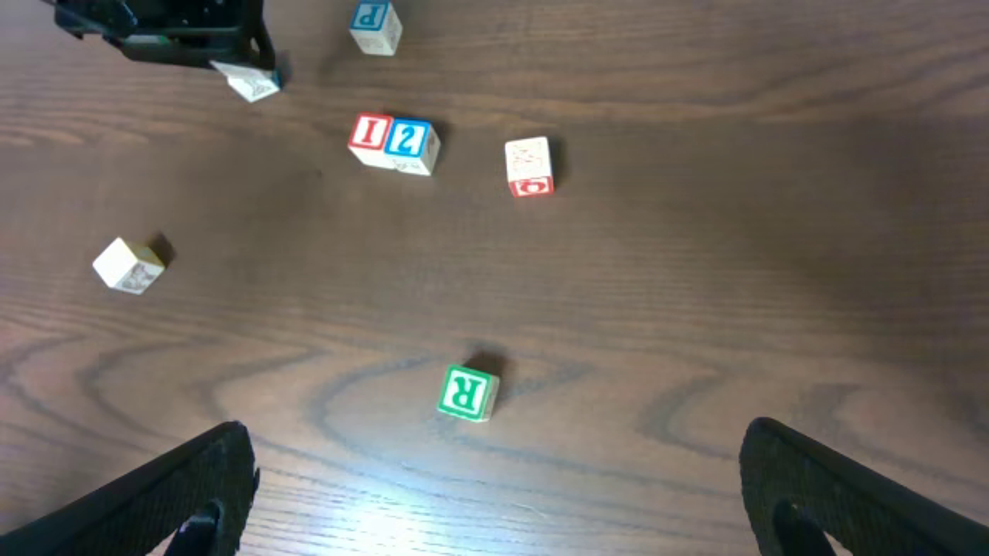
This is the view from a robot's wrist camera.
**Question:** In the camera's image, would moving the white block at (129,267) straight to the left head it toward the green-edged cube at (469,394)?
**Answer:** no

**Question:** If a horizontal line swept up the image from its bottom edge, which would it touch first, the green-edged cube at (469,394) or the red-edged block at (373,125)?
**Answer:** the green-edged cube

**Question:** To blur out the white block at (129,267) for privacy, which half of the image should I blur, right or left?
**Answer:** left

